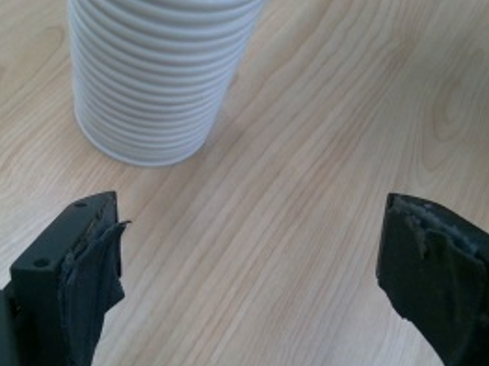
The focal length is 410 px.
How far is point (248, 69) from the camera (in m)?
0.249
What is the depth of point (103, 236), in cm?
8.9
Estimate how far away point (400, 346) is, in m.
0.194
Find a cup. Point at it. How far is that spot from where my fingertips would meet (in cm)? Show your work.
Where the fingertips would meet: at (244, 240), depth: about 11.4 cm
Cup: at (158, 41), depth: about 13.6 cm
Ahead = object depth - fingertip depth = 13.6 - 11.4 = 2.2 cm
Right of the fingertips: about -2.7 cm
Down from the fingertips: about -6.5 cm
Total distance = sqrt(ahead^2 + right^2 + down^2) = sqrt(2.2^2 + (-2.7)^2 + (-6.5)^2) = 7.4 cm
